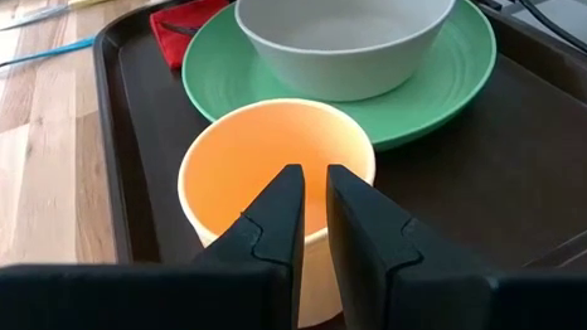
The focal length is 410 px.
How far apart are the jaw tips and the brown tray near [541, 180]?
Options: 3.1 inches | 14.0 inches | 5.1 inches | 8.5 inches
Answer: 8.5 inches
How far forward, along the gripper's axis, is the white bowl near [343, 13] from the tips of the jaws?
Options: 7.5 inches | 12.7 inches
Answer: 12.7 inches
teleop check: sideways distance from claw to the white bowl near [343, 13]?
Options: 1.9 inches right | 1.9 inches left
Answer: 1.9 inches right
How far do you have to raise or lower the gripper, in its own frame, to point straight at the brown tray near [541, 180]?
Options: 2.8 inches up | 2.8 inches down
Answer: 2.8 inches down
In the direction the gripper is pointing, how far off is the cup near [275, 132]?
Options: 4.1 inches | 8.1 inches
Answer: 4.1 inches
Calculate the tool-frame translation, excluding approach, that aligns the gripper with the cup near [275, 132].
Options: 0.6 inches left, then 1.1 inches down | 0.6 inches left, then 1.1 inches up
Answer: 0.6 inches left, then 1.1 inches down
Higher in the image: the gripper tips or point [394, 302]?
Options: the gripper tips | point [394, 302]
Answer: the gripper tips
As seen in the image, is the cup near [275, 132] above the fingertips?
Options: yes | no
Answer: yes
